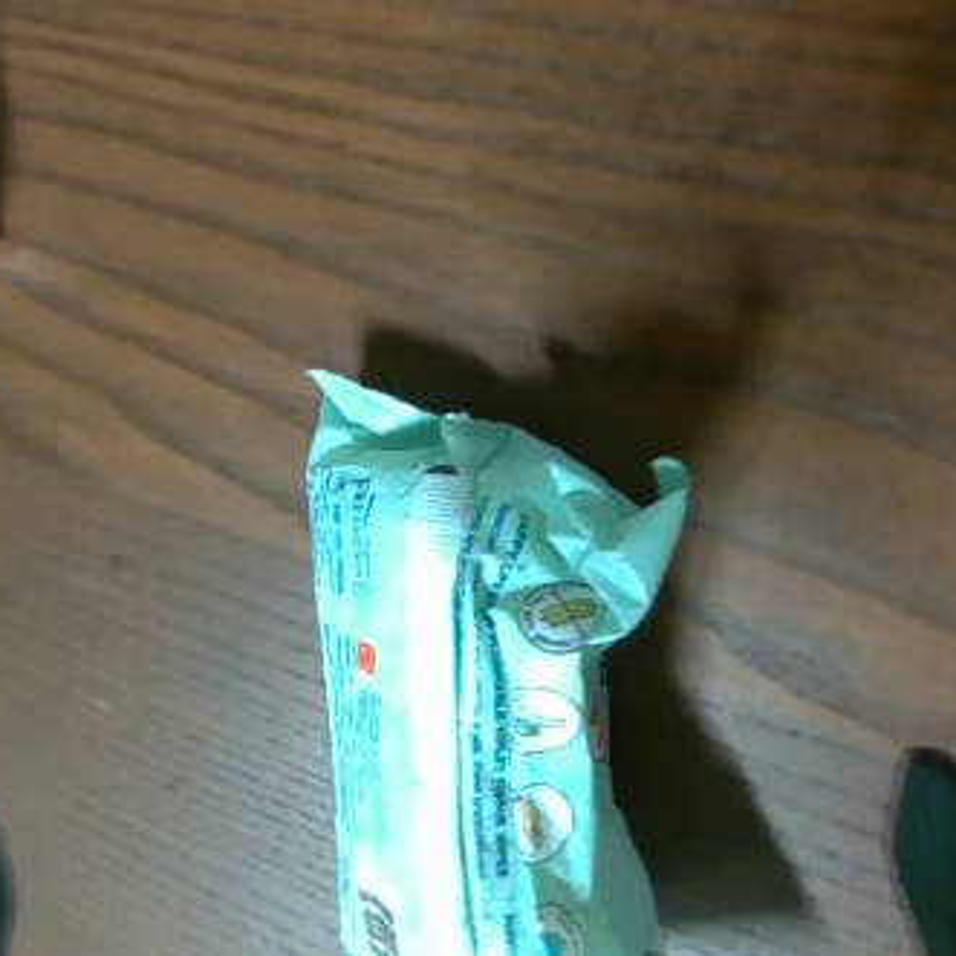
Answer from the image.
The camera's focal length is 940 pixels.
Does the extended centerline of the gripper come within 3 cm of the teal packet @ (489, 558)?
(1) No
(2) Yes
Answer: 2
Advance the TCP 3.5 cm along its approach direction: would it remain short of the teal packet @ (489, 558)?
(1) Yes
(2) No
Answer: 1
